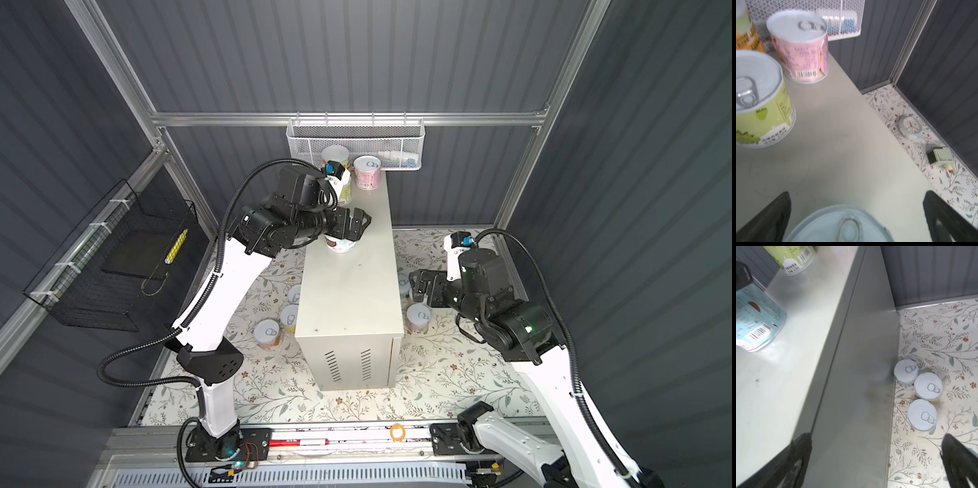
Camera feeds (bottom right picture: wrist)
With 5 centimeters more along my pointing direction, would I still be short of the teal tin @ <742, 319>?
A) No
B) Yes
B
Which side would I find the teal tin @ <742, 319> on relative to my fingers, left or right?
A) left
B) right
A
